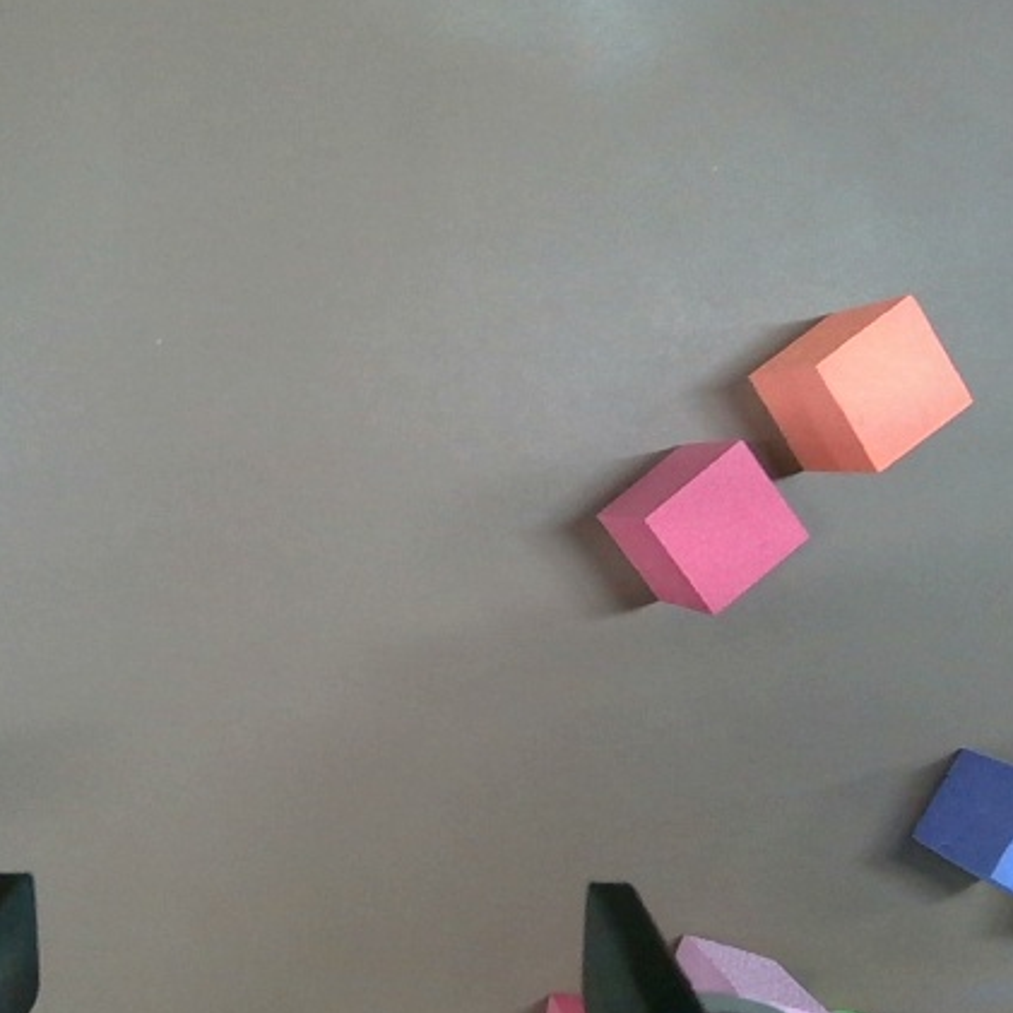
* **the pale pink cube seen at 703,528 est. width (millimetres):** 76
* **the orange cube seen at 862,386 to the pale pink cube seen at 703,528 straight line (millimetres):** 102
